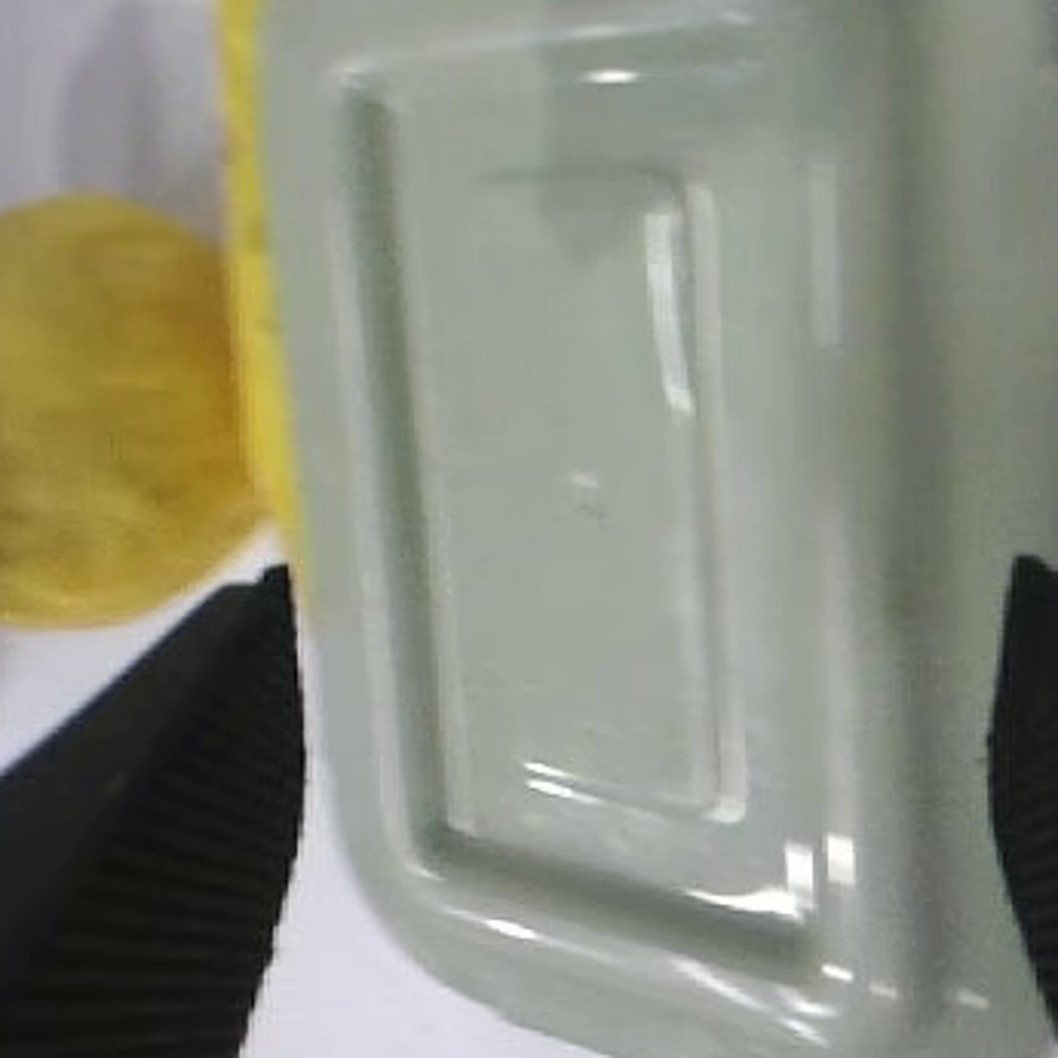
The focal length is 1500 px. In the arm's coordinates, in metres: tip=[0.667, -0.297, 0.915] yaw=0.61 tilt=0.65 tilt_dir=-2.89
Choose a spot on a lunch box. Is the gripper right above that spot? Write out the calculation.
Lunch box: pixel (694, 473)
Going straight down, the gripper lands at: (858, 536)
Error right in the image: about -0.019 m
Error up in the image: about 0.004 m
Image right, in the arm's axes = (cos(yaw), sin(yaw)) = (cos(0.61), sin(0.61)) = (0.820, 0.573)
Image up, in the arm's axes = (-sin(yaw), cos(yaw)) = (-0.573, 0.820)
Move = error right * image right + error up * image up = -0.019 * (0.820, 0.573) + 0.004 * (-0.573, 0.820) = (-0.018, -0.008) m
New position = tip + move = (0.667, -0.297) + (-0.018, -0.008) = (0.649, -0.305) m
Length of the move = sqrt((-0.018)^2 + (-0.008)^2) = 0.01970 m
Lined up (within 0.02 m)? 0.01970 < 0.02, so yes
